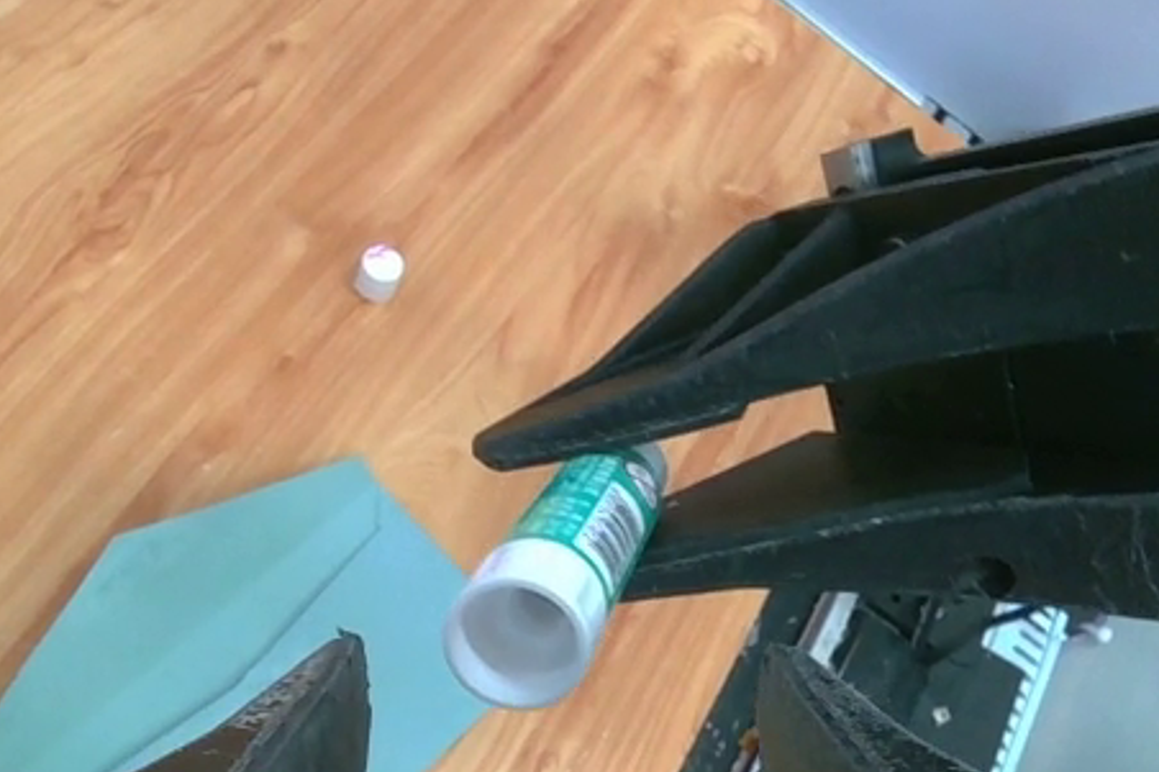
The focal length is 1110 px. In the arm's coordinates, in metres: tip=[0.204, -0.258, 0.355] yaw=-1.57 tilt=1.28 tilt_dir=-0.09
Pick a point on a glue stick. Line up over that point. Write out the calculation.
Glue stick: pixel (526, 619)
Where the gripper would land: (563, 663)
Error right in the picture ≈ -0.006 m
Error up in the picture ≈ 0.003 m
Picture right, in the arm's axes = (cos(yaw), sin(yaw)) = (cos(-1.57), sin(-1.57)) = (0.001, -1.000)
Picture up, in the arm's axes = (-sin(yaw), cos(yaw)) = (1.000, 0.001)
Move = error right · picture right + error up · picture up = -0.006 · (0.001, -1.000) + 0.003 · (1.000, 0.001) = (0.003, 0.006) m
Goal = tip + move = (0.204, -0.258) + (0.003, 0.006) = (0.207, -0.252) m
Distance to move = √(0.003² + 0.006²) = 0.007 m
Already lined up (within 0.02 m)? 0.007 < 0.02, so yes
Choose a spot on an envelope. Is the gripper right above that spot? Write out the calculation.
Envelope: pixel (232, 586)
Where the gripper would land: (563, 663)
Error right in the picture ≈ -0.047 m
Error up in the picture ≈ 0.115 m
Picture right, in the arm's axes = (cos(yaw), sin(yaw)) = (cos(-1.57), sin(-1.57)) = (0.001, -1.000)
Picture up, in the arm's axes = (-sin(yaw), cos(yaw)) = (1.000, 0.001)
Move = error right · picture right + error up · picture up = -0.047 · (0.001, -1.000) + 0.115 · (1.000, 0.001) = (0.115, 0.047) m
Goal = tip + move = (0.204, -0.258) + (0.115, 0.047) = (0.319, -0.211) m
Distance to move = √(0.115² + 0.047²) = 0.124 m
Lined up (within 0.02 m)? 0.124 ≥ 0.02, so no
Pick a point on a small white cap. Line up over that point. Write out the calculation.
Small white cap: pixel (375, 285)
Where the gripper would land: (563, 663)
Error right in the picture ≈ 0.001 m
Error up in the picture ≈ 0.270 m
Picture right, in the arm's axes = (cos(yaw), sin(yaw)) = (cos(-1.57), sin(-1.57)) = (0.001, -1.000)
Picture up, in the arm's axes = (-sin(yaw), cos(yaw)) = (1.000, 0.001)
Move = error right · picture right + error up · picture up = 0.001 · (0.001, -1.000) + 0.270 · (1.000, 0.001) = (0.270, -0.001) m
Goal = tip + move = (0.204, -0.258) + (0.270, -0.001) = (0.474, -0.259) m
Distance to move = √(0.270² + (-0.001)²) = 0.270 m
Already lined up (within 0.02 m)? 0.270 ≥ 0.02, so no
